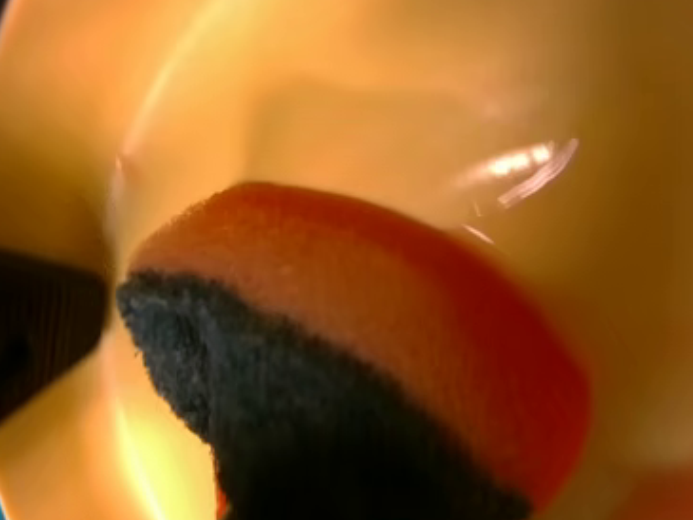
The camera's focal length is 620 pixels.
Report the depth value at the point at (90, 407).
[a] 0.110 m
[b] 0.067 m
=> a
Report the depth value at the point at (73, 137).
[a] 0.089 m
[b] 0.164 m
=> a
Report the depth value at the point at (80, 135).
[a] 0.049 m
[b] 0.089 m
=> b
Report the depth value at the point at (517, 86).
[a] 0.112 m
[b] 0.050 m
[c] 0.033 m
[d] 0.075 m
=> d
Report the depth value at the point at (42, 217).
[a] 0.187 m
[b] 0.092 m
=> b
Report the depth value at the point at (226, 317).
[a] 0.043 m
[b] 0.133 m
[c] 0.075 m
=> c
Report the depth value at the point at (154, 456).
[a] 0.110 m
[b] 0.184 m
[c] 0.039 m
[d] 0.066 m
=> a
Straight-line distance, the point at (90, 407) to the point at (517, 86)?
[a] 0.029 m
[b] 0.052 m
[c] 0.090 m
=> c
